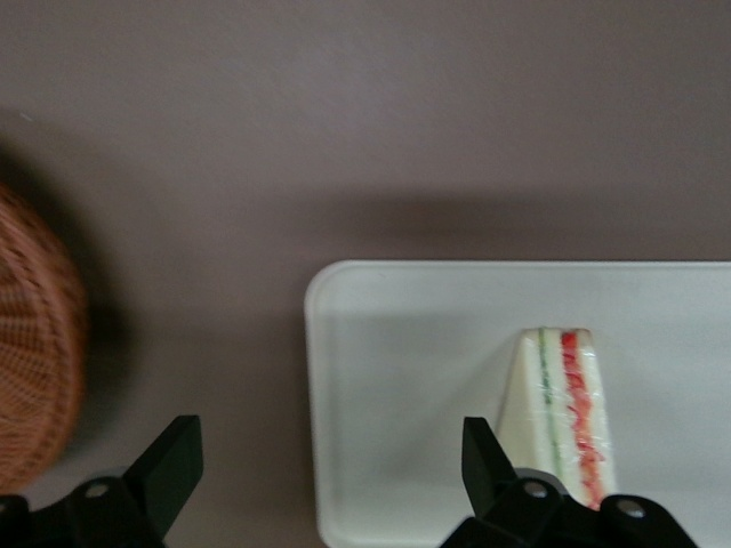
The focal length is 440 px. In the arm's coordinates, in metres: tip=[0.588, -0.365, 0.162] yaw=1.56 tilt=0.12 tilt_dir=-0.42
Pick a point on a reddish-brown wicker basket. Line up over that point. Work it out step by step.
Reddish-brown wicker basket: pixel (41, 291)
Going straight down, the gripper lands at: (361, 292)
Gap right in the picture ≈ -0.188 m
Gap up in the picture ≈ 0.018 m
Picture right, in the arm's axes = (cos(yaw), sin(yaw)) = (cos(1.56), sin(1.56)) = (0.011, 1.000)
Picture up, in the arm's axes = (-sin(yaw), cos(yaw)) = (-1.000, 0.011)
Move = gap right · picture right + gap up · picture up = -0.188 · (0.011, 1.000) + 0.018 · (-1.000, 0.011) = (-0.020, -0.188) m
New position = tip + move = (0.588, -0.365) + (-0.020, -0.188) = (0.568, -0.553) m
Length of the move = √((-0.020)² + (-0.188)²) = 0.189 m
Lined up before moving (within 0.02 m)? 0.189 ≥ 0.02, so no
